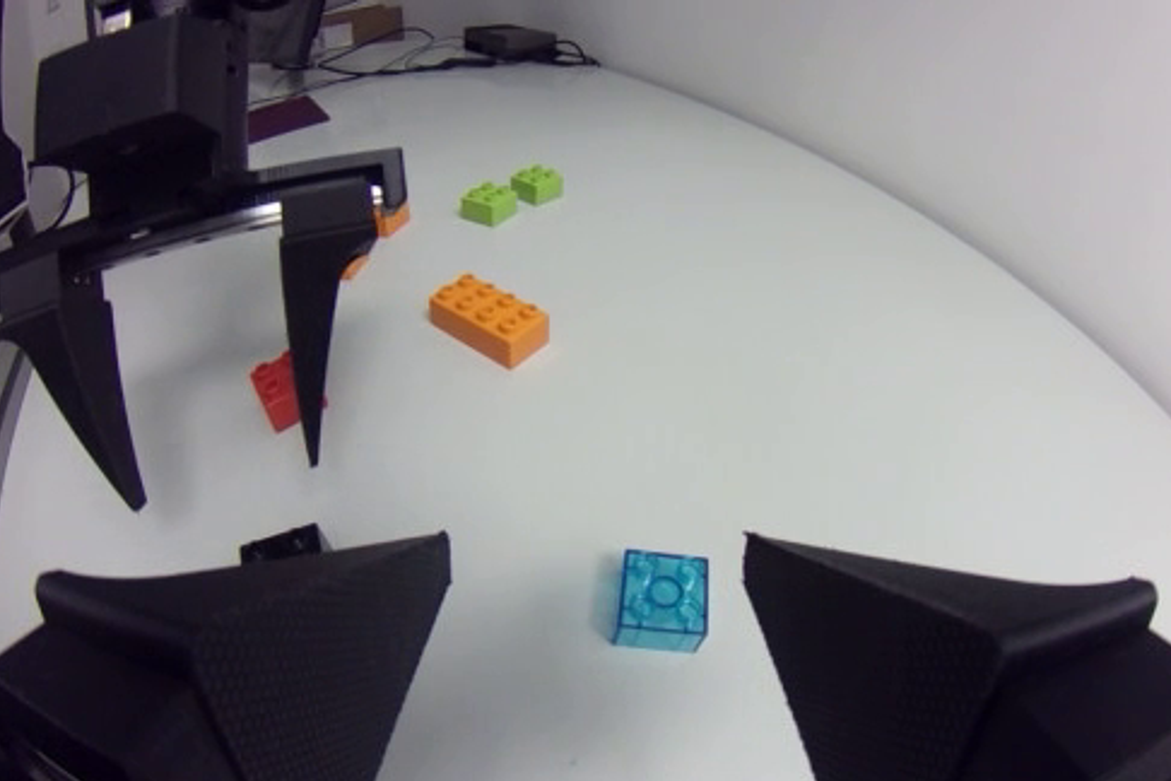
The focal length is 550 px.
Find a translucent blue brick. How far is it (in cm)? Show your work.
Pixel: (666, 599)
Edges: (617, 596), (706, 606)
Apparent size = sqrt((706 - 617)^2 + (606 - 596)^2) = 90 px
Actual size: about 3.1 cm
Depth = focal length * actual size / apparent size = 550 * 3.1 / 90 = 18.9 cm
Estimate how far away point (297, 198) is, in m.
0.138
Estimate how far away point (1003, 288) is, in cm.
44.0
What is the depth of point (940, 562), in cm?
21.8
